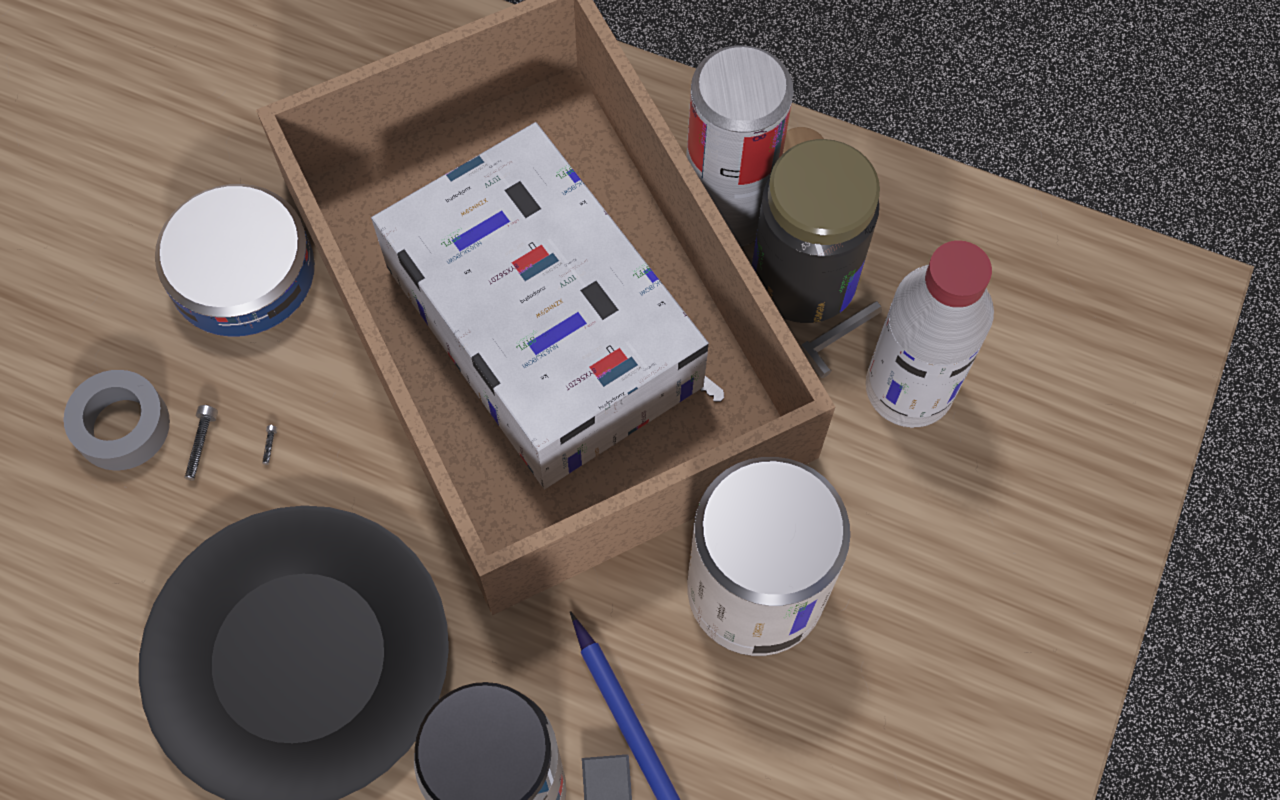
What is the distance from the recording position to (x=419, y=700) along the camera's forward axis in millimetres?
791

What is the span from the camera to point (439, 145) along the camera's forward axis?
0.930m

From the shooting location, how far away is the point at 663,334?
0.812 m

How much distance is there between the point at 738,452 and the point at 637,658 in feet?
0.415

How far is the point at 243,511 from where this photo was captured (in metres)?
0.843

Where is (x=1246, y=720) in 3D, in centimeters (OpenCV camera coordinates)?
(59.8, 31.6, 151.6)

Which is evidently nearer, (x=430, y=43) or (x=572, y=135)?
(x=430, y=43)

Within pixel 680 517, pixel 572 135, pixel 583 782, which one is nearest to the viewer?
pixel 583 782

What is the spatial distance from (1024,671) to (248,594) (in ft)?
1.358

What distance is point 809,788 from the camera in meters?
0.788

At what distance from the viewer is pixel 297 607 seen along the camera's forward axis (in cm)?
81.8

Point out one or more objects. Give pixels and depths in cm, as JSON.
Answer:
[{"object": "hex key", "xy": [835, 335], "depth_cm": 87.9}]

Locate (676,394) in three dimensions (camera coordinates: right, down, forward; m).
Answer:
(0.020, -0.003, 0.847)

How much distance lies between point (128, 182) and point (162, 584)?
9.99 inches

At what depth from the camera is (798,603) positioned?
719mm

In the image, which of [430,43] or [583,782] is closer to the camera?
[583,782]

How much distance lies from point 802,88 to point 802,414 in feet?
3.550

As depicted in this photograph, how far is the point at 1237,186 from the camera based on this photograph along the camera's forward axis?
1750mm
